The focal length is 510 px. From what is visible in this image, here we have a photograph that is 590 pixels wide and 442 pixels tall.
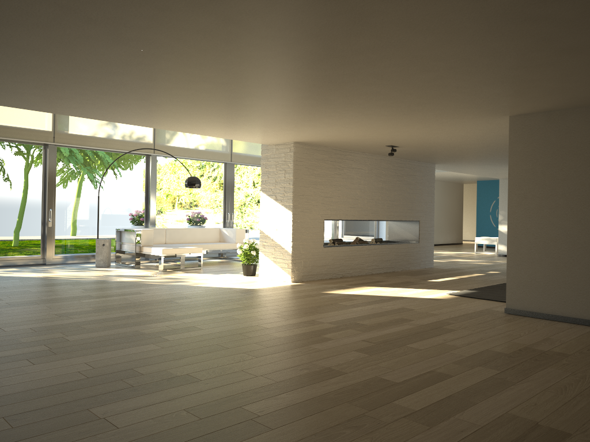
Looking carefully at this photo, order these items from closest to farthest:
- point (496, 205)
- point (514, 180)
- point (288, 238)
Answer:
point (514, 180) → point (288, 238) → point (496, 205)

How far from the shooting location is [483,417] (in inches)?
93.9

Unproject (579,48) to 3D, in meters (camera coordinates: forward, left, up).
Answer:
(3.04, -1.69, 0.99)

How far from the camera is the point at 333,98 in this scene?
4.44 m

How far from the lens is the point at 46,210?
8767mm

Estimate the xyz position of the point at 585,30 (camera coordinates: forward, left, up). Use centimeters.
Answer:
(275, -156, 99)

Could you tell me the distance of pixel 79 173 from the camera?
30.0 feet

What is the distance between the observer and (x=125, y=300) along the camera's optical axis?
5.42 metres

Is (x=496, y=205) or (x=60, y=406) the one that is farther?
(x=496, y=205)

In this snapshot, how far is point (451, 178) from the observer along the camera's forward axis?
1619 cm

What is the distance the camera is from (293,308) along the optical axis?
5121 millimetres

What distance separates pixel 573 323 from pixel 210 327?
3.22 m

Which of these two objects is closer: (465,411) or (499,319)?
(465,411)

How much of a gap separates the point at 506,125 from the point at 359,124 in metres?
1.60

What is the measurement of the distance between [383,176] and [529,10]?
604 cm

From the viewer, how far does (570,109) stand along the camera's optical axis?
4.64 metres

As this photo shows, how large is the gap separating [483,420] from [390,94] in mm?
2721

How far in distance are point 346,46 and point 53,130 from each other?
7.17 meters

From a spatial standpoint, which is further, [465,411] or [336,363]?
[336,363]

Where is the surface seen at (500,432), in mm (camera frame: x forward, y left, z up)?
(2220, -893, -949)

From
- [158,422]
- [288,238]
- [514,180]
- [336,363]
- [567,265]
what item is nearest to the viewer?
[158,422]

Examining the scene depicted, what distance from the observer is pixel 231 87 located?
162 inches

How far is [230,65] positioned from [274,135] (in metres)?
3.03
